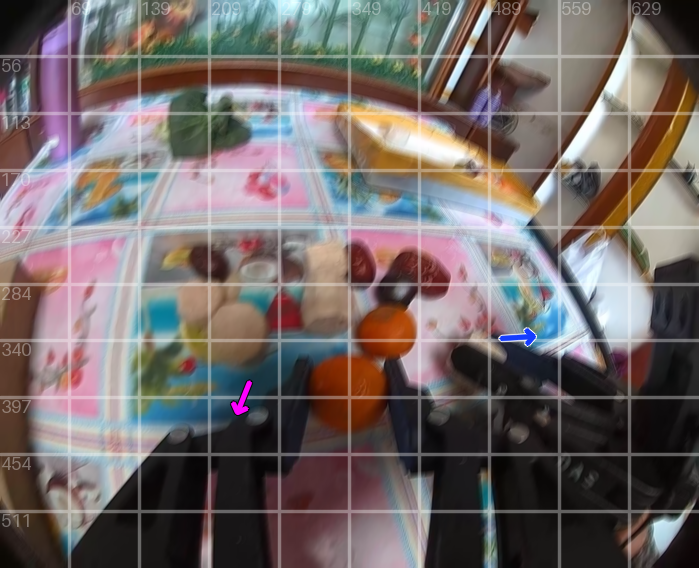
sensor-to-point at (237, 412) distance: 0.114 m.
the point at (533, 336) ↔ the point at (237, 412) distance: 0.251 m.
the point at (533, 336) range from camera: 0.210 m.
